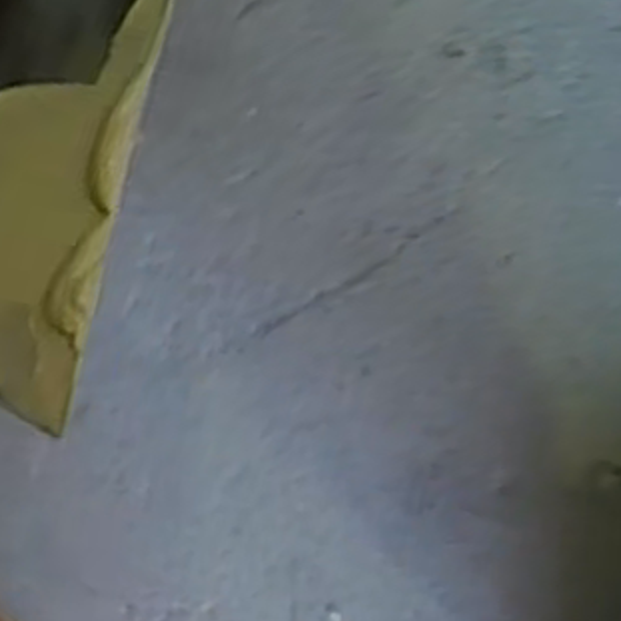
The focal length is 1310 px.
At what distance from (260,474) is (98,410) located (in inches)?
2.95

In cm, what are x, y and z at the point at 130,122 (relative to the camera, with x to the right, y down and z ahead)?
(-4.1, -4.3, 29.9)

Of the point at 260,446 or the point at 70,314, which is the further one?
the point at 260,446

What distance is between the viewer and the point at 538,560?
0.59 m

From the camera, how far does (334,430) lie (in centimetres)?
57.4

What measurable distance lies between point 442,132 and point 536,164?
0.04 m

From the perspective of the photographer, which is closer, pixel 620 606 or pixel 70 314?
pixel 70 314

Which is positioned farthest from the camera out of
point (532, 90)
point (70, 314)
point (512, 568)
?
point (512, 568)

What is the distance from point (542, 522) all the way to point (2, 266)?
1.170ft

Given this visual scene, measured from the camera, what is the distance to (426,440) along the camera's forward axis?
1.896ft

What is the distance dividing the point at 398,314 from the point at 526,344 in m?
0.06

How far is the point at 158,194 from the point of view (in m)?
0.54

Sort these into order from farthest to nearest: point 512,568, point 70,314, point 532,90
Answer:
point 512,568 → point 532,90 → point 70,314

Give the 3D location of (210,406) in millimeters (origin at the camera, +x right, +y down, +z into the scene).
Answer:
(-42, 40, 562)

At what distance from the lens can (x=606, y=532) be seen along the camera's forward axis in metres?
0.60

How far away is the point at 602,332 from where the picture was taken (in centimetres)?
56.7

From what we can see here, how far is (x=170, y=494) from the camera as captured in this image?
57.0cm

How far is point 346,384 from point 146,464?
0.09 metres

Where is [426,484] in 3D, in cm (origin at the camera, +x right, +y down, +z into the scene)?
(5.0, 7.5, 58.3)

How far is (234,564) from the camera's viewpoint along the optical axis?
58.2 centimetres

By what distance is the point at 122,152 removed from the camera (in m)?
0.30

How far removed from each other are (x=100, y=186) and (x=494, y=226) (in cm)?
28.9
